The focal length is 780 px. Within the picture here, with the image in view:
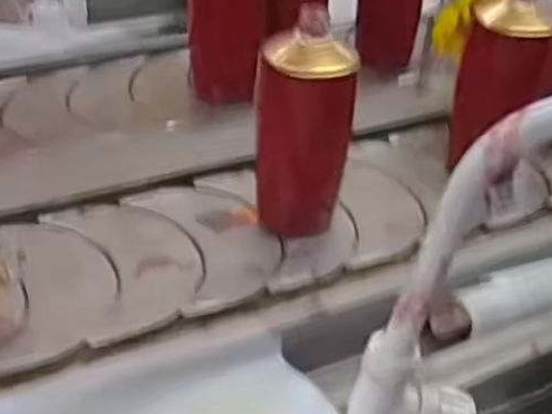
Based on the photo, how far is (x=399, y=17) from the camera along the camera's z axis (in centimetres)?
98.2

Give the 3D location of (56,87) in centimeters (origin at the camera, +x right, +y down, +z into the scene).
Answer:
(-26.3, -14.3, 92.1)

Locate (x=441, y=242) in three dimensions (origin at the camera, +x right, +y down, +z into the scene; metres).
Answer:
(0.096, 0.021, 0.455)

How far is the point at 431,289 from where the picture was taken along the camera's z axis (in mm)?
468

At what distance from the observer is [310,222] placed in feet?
2.33

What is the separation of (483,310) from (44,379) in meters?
0.35

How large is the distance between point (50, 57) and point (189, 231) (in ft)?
1.36

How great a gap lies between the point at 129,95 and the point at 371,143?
29.5 cm

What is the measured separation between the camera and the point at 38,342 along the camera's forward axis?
59.6cm

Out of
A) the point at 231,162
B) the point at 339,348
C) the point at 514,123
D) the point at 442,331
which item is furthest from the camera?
the point at 231,162

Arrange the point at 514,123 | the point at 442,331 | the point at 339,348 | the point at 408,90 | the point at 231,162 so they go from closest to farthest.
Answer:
the point at 514,123, the point at 339,348, the point at 442,331, the point at 231,162, the point at 408,90

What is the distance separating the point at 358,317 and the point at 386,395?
0.363ft

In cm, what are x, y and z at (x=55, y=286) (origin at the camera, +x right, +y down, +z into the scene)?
(-18.4, 6.6, 64.3)

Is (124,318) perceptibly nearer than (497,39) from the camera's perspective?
Yes

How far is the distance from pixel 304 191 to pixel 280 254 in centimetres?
6.1

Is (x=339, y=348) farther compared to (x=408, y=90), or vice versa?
(x=408, y=90)

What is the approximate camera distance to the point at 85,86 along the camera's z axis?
92.6 cm

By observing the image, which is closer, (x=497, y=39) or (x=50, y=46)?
(x=497, y=39)

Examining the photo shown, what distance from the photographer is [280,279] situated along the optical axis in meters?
0.66

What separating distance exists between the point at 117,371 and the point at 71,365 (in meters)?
0.04

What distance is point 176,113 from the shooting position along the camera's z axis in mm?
906

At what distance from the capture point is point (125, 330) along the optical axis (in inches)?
23.80

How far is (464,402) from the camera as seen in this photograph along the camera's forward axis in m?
0.52
